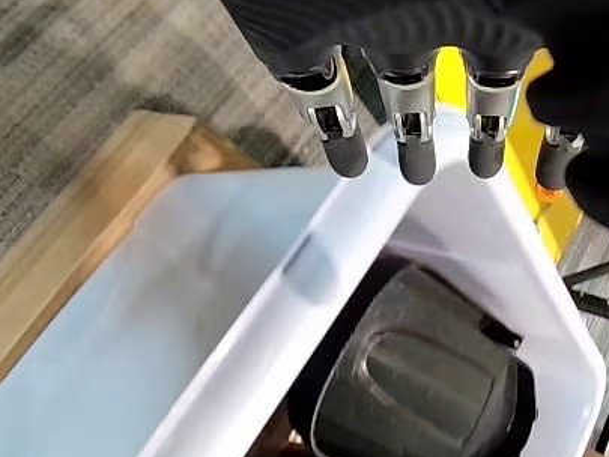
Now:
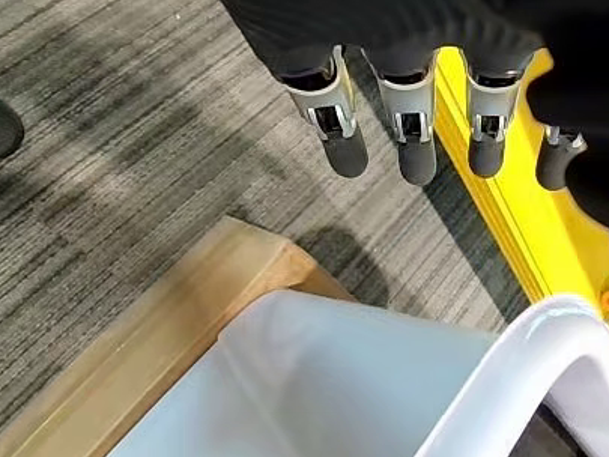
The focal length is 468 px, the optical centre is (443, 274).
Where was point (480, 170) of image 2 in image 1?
on the gripper
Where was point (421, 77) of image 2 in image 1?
on the gripper
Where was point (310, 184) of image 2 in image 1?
[224, 76]
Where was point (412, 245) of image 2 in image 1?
hidden
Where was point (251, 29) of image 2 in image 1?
on the gripper
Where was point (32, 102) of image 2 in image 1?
out of view
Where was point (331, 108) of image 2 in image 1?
on the gripper
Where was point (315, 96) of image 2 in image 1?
on the gripper
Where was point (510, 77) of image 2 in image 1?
on the gripper
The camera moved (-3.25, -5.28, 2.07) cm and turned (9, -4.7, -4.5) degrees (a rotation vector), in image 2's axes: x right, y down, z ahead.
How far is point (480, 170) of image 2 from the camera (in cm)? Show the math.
Match in image 1: it moves with the camera, so can't triangulate
Estimated depth ~ 18.5 cm
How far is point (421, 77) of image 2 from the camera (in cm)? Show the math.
Match in image 1: it moves with the camera, so can't triangulate
Estimated depth ~ 14.3 cm
